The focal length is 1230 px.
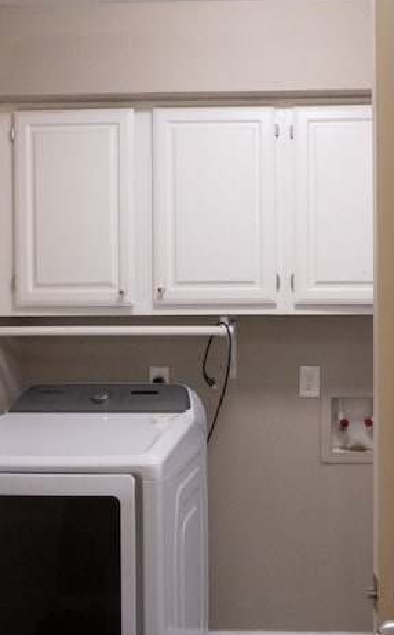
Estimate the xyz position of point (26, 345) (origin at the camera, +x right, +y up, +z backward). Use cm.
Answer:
(-62, -10, -447)

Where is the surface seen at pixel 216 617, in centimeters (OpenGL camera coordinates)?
(8, -109, -443)

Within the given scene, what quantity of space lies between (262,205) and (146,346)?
0.69 metres

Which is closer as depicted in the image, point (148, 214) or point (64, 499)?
point (64, 499)

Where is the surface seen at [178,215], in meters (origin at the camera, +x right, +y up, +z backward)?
(-0.06, 0.33, -4.09)

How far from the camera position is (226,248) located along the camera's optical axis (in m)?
4.10

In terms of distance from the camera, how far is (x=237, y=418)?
444cm

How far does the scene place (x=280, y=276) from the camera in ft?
13.5

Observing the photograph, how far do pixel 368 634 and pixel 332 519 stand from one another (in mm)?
454

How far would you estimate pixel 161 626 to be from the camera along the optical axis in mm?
3016

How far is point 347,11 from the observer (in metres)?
4.03

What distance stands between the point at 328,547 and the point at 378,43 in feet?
9.82

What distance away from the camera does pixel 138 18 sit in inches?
159

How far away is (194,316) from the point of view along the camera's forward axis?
431cm

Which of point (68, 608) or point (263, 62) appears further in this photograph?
point (263, 62)

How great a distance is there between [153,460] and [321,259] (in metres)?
1.29

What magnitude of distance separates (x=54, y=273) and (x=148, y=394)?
1.67ft

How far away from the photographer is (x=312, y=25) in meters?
4.04

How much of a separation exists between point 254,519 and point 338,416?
48 cm

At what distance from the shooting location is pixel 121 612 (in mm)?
2977
